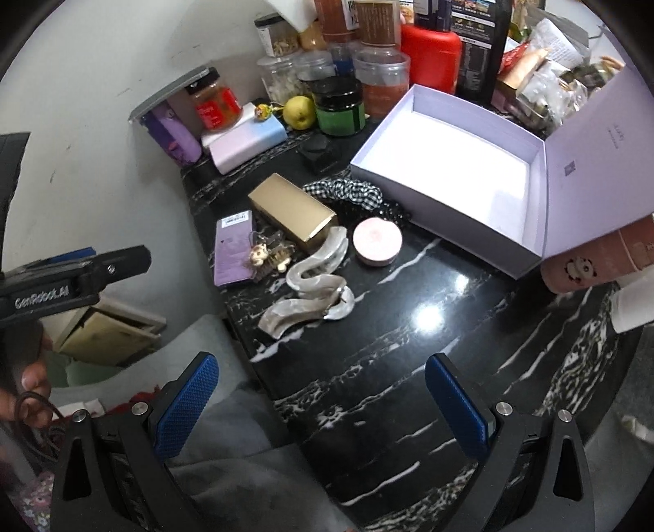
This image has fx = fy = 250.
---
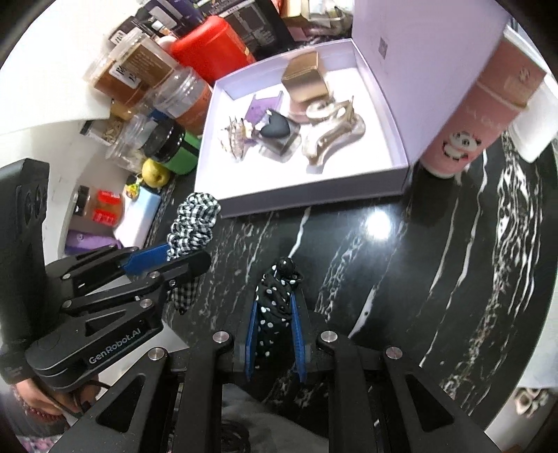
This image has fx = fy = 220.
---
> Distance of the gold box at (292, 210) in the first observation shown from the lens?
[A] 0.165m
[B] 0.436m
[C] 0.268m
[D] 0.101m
C
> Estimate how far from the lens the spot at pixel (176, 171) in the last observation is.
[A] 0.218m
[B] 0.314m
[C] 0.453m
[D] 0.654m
B
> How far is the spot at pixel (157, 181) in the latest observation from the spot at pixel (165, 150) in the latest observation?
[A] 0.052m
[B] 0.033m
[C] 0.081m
C
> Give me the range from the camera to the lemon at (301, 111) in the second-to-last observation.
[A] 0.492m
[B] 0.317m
B
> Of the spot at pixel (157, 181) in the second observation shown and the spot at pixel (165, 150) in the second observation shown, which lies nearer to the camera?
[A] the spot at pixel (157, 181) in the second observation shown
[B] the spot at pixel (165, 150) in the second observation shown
B
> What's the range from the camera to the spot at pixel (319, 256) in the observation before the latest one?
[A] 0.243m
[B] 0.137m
A
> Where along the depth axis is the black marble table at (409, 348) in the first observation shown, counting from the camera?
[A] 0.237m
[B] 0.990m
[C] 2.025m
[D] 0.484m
A
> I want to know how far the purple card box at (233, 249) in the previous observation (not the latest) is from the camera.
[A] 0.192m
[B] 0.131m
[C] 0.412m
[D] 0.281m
D
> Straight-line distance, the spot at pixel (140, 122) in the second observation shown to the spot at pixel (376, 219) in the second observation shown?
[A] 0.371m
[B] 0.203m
A
